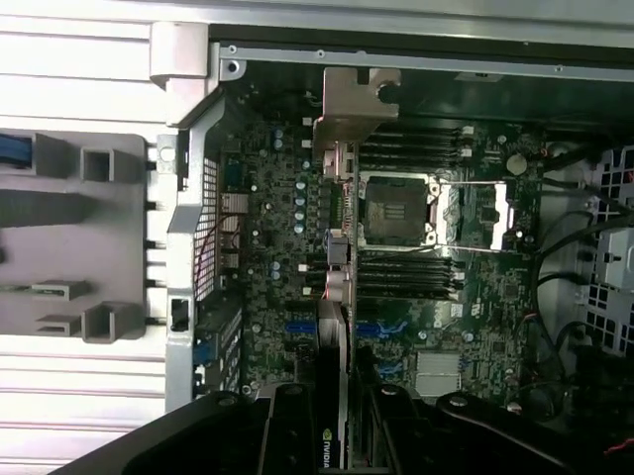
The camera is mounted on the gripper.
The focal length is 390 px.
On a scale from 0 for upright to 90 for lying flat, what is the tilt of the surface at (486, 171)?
89 deg.
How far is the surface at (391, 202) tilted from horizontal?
2 deg.
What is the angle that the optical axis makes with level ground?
86 deg.
